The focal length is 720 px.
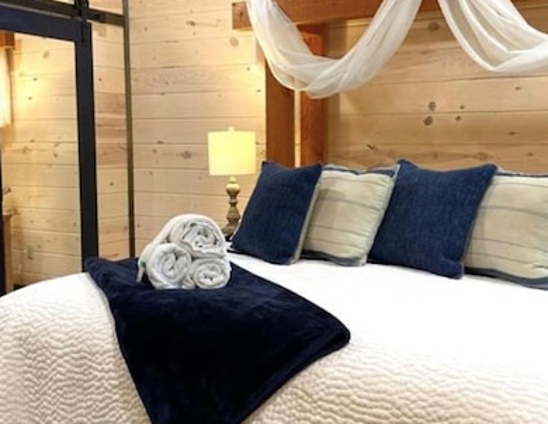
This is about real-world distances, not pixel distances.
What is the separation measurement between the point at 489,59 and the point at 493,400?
6.35ft

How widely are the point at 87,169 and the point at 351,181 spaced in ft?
6.88

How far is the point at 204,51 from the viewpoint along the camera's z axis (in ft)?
14.3

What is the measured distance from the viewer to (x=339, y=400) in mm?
1591

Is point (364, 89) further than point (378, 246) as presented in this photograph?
Yes

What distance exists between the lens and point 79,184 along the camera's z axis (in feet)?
14.5

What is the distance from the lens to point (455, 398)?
4.85ft

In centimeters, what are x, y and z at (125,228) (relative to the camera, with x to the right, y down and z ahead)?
(-97, 11, 475)

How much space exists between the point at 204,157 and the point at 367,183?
1.74 m

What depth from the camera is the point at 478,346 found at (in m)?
1.65

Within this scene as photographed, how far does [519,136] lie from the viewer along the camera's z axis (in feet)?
11.2

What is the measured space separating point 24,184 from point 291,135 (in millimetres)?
1593

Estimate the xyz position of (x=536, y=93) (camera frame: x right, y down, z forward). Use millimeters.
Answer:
(1222, -553, 3357)

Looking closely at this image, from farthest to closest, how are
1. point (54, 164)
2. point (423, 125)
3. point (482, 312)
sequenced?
point (54, 164)
point (423, 125)
point (482, 312)

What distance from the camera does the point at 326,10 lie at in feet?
11.9

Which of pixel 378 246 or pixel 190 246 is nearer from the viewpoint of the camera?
pixel 190 246

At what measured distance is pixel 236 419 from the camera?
1671 mm

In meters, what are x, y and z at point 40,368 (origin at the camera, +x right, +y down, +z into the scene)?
(-0.66, 0.44, 2.05)

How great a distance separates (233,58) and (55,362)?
261 cm

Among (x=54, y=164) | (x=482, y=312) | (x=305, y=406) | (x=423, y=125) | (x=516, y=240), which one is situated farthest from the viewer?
(x=54, y=164)

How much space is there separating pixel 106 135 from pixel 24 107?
594mm

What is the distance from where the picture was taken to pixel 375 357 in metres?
1.64

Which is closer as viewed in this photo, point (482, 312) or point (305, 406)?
point (305, 406)
